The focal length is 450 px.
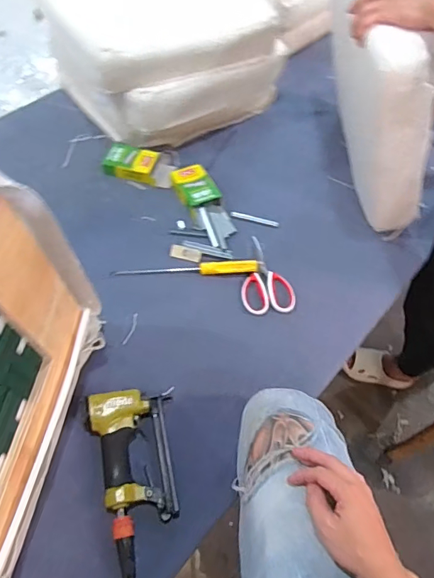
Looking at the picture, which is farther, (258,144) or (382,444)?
(382,444)

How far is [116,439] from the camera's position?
0.70 meters

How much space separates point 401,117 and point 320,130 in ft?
1.60

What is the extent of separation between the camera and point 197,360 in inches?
31.34

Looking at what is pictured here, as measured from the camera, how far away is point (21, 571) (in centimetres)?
60.3

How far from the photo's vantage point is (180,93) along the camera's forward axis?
0.98m

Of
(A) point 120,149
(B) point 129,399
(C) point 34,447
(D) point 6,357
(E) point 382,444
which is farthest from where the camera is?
(E) point 382,444

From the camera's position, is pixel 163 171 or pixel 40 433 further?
pixel 163 171

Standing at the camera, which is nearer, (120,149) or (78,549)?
(78,549)

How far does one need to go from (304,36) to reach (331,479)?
1141 mm

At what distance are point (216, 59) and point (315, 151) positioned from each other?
0.33 metres

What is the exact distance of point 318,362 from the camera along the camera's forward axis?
0.82 metres

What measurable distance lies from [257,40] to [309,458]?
0.90m

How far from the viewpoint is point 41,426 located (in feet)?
2.08

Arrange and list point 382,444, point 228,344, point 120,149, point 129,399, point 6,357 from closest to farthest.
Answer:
point 6,357
point 129,399
point 228,344
point 120,149
point 382,444

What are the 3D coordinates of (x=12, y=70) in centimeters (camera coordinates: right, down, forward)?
(-66.8, -71.3, 147.0)

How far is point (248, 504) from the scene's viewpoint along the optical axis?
596 mm

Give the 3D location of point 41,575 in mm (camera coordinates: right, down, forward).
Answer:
(-238, 389, 609)

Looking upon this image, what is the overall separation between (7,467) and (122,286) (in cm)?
38.0

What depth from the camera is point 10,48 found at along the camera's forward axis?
4.872ft

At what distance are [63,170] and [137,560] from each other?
2.561 ft

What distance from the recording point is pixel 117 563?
0.63 metres

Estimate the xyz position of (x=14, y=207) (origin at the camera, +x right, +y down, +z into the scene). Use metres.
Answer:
(-0.225, -0.091, 0.500)
